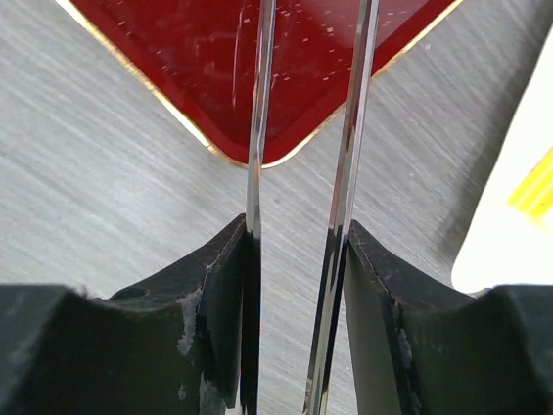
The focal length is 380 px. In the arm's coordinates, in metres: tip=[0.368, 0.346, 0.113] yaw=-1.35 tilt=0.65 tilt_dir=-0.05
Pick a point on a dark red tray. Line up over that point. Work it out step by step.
Dark red tray: at (172, 9)
Where the gripper would land: (269, 171)
Offset right in the picture ≈ -0.050 m
Offset up in the picture ≈ 0.090 m
Picture right, in the arm's axes = (cos(yaw), sin(yaw)) = (cos(-1.35), sin(-1.35)) = (0.219, -0.976)
Picture up, in the arm's axes = (-sin(yaw), cos(yaw)) = (0.976, 0.219)
Move = offset right × picture right + offset up × picture up = -0.050 × (0.219, -0.976) + 0.090 × (0.976, 0.219) = (0.077, 0.069) m
Goal = tip + move = (0.368, 0.346) + (0.077, 0.069) = (0.445, 0.415) m
Distance to move = √(0.077² + 0.069²) = 0.103 m
Lined up already (within 0.02 m)? 0.103 ≥ 0.02, so no
